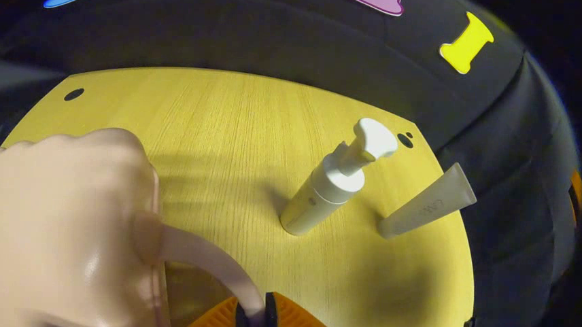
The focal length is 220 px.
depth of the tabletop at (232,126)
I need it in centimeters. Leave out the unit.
36.7

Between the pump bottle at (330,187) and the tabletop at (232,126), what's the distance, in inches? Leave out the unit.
9.6

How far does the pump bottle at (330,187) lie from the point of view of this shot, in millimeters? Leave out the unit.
192

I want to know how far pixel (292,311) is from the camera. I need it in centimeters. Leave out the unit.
10.2

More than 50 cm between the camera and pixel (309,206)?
no

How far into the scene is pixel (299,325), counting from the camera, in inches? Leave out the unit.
3.4

